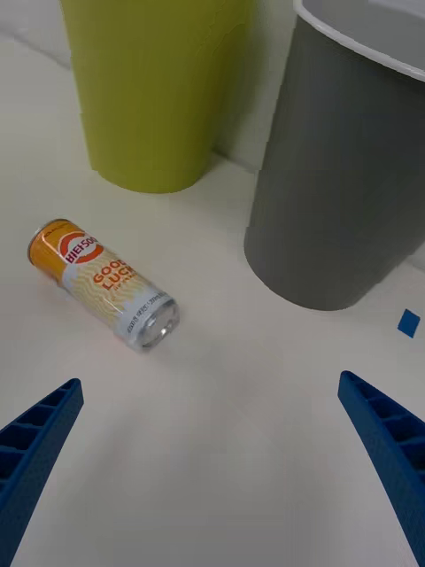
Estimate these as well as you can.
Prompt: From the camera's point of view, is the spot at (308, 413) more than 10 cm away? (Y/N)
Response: Y

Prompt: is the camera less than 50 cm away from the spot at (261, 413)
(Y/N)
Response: Y

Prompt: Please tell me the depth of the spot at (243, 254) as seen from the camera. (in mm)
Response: The camera is 400 mm from the spot at (243, 254).

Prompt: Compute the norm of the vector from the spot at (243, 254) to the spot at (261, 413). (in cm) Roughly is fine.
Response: Straight line: 18 cm.

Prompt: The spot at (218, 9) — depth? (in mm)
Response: About 283 mm.

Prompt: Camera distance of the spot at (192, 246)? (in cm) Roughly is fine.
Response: Maybe 39 cm.

